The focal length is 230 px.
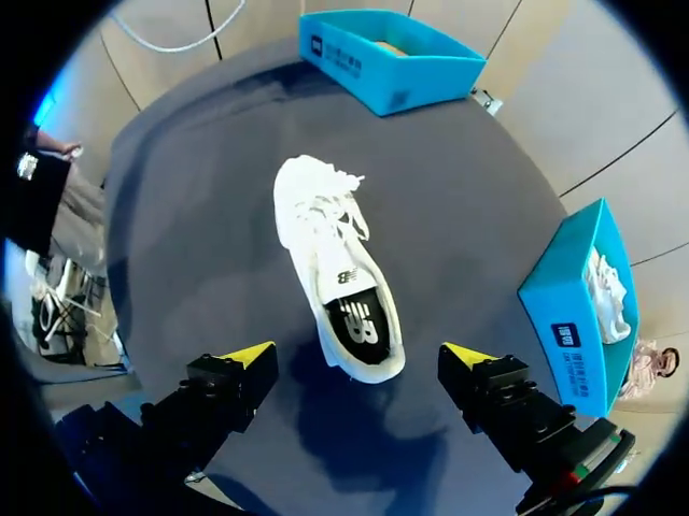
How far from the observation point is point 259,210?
0.303 m

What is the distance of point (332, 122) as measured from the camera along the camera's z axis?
35.5cm

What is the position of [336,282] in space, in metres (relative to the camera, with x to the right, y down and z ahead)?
(-0.020, 0.015, 0.196)

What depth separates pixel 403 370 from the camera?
277 mm

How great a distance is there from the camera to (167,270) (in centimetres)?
26.4

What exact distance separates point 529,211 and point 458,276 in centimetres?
25.2

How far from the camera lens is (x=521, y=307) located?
31.8 centimetres

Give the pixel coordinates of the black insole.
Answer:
[354, 324]

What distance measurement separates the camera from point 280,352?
264 millimetres

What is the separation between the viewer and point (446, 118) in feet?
1.300

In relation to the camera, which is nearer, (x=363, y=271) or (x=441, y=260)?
(x=363, y=271)

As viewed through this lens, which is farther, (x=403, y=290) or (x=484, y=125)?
(x=484, y=125)

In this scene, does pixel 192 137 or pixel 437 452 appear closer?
pixel 437 452

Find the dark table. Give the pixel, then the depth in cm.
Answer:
[206, 173], 30.6 cm

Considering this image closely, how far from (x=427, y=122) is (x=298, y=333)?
1.489 feet

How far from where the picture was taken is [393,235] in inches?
12.48

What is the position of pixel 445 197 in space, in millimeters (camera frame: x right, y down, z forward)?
(141, -111, 344)

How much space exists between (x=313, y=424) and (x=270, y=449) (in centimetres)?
8.7

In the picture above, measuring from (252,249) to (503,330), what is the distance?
0.403 metres
